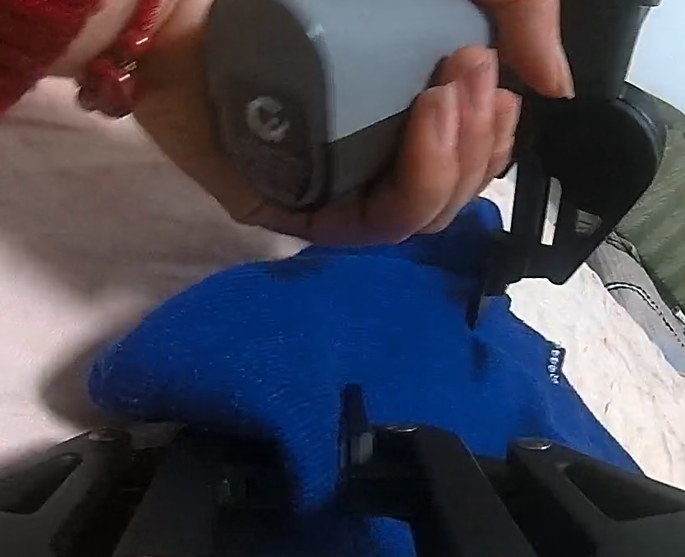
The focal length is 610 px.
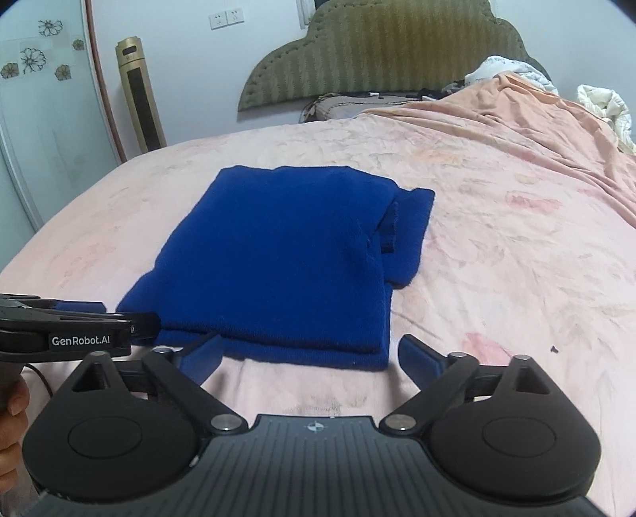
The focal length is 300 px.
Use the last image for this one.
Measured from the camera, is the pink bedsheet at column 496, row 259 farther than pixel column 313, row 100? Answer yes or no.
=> no
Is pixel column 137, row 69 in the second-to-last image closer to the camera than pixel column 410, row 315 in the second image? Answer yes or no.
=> yes
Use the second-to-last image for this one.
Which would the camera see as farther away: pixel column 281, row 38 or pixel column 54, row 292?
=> pixel column 54, row 292
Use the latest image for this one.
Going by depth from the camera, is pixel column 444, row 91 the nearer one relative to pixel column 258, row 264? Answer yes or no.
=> no
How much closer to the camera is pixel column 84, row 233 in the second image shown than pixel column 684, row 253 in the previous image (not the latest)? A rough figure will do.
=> 925 mm
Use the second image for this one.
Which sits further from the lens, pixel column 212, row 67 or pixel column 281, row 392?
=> pixel column 212, row 67
